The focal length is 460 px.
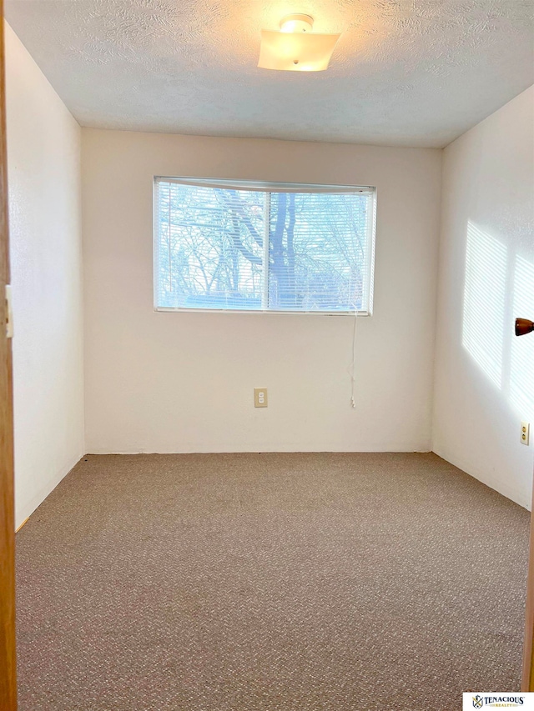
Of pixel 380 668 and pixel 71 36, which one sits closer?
pixel 380 668

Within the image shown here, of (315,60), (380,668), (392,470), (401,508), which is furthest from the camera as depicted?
(392,470)

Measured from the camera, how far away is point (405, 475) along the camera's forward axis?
2992mm

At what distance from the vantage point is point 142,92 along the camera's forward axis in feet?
8.59

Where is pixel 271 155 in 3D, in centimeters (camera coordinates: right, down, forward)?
(3, -145, 332)

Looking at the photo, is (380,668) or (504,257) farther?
(504,257)

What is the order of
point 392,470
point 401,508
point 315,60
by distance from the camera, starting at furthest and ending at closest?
point 392,470, point 401,508, point 315,60

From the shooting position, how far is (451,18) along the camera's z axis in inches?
75.0

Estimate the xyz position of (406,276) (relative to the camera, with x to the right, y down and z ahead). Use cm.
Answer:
(106, -60, 348)

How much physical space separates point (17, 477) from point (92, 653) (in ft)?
3.58

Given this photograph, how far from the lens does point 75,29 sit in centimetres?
204

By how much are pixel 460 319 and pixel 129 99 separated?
100 inches

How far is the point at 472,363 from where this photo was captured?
9.96 feet

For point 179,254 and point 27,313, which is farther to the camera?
point 179,254

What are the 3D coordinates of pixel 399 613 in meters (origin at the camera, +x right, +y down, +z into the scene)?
(0.45, 0.87, 1.55)

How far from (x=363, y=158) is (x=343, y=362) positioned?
151 cm

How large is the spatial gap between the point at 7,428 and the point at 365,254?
3092mm

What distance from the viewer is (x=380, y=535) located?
83.7 inches

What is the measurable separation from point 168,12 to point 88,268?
180 centimetres

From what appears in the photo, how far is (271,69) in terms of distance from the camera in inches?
89.7

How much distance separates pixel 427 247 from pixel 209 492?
2.39 meters

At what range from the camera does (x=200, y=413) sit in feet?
11.2

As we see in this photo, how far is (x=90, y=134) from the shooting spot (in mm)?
3186
